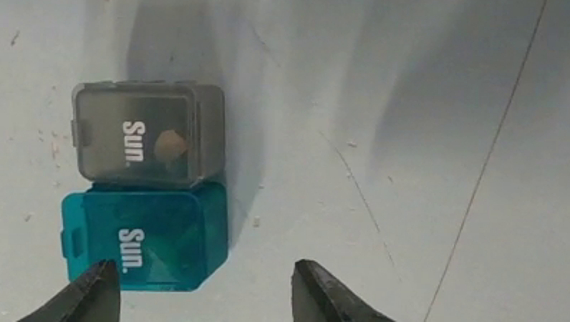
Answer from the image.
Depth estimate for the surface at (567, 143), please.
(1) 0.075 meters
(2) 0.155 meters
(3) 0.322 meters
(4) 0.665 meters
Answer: (2)
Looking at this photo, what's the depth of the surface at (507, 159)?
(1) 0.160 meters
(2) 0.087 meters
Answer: (1)
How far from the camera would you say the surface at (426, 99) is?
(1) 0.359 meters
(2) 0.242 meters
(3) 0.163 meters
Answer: (3)
